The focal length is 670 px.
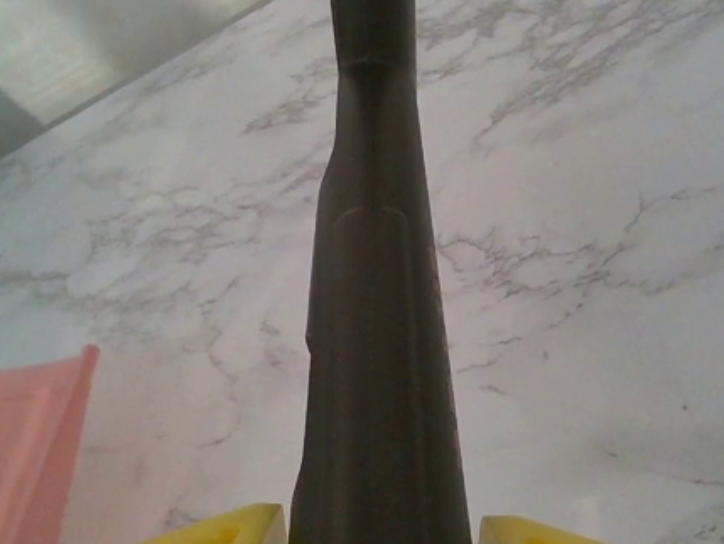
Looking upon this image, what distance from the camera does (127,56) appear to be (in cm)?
65.1

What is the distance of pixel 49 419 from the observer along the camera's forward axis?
1.301 ft

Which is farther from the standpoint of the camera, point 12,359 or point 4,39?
point 4,39

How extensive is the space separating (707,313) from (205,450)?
229 millimetres

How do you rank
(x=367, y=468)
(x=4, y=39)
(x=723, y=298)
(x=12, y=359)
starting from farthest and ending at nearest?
(x=4, y=39)
(x=12, y=359)
(x=723, y=298)
(x=367, y=468)

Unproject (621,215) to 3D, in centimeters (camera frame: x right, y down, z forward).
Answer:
(10.7, -2.3, 27.0)

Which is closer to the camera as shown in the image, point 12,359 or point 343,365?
point 343,365

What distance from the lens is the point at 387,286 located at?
0.099 metres

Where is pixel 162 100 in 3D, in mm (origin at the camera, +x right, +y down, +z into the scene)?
(-171, -148, 581)

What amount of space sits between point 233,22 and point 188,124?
0.132 m

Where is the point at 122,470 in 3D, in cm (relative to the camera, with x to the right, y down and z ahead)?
(-12.3, 10.2, 34.2)

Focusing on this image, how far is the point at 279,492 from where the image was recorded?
28.3cm

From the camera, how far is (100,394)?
0.389 meters

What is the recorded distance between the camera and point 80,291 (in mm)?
470

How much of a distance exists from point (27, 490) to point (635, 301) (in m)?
0.328

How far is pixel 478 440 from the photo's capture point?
0.247 metres

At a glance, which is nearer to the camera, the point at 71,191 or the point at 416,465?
the point at 416,465

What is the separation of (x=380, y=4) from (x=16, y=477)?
35.8 cm

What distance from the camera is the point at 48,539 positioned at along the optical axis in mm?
339

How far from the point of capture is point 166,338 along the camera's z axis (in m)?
0.386

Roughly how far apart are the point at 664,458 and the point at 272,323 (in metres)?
0.201

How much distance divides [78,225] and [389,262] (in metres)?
0.484

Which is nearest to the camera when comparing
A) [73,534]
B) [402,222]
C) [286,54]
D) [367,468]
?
[367,468]
